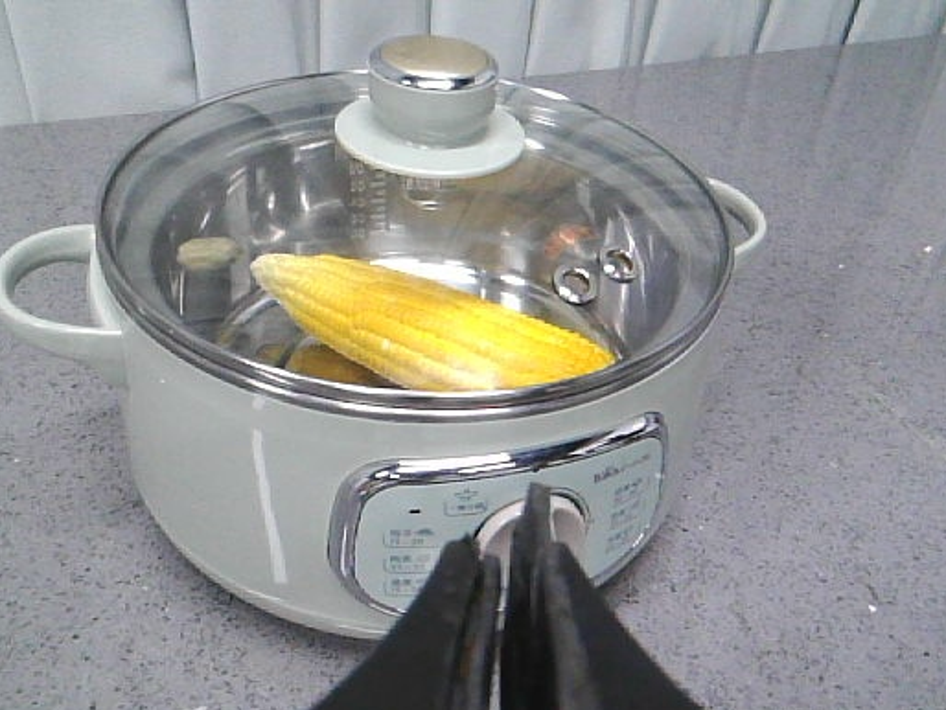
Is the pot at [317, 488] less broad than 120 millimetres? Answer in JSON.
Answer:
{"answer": false}
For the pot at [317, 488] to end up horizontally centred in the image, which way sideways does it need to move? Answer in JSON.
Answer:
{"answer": "right"}
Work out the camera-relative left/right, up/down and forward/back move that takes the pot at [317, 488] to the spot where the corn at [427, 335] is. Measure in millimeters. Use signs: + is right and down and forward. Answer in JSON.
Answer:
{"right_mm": 26, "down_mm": -53, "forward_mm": 85}
